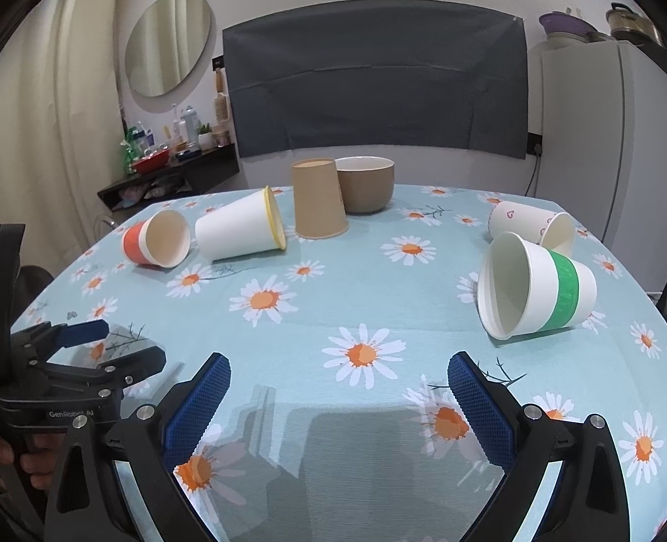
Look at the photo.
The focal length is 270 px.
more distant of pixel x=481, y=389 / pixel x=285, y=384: pixel x=285, y=384
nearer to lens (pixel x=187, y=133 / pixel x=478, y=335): pixel x=478, y=335
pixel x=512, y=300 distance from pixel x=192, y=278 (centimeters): 31.3
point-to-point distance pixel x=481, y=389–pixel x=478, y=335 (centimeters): 11.5
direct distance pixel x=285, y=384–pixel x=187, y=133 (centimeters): 122.0
